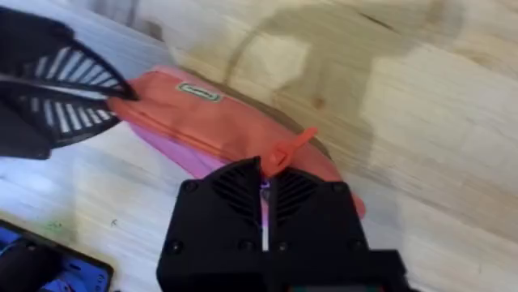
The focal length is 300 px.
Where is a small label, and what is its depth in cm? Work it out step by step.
Location: (186, 88)
Edge pixels: (180, 85), (221, 99)
Size in pixels = sqrt((221 - 180)^2 + (99 - 85)^2) = 43 px
True size: about 3.6 cm
Depth = focal length * true size / size in pixels = 300 * 3.6 / 43 = 25.1 cm
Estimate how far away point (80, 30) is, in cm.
28.6
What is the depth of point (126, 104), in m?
0.216
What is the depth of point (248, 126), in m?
0.212
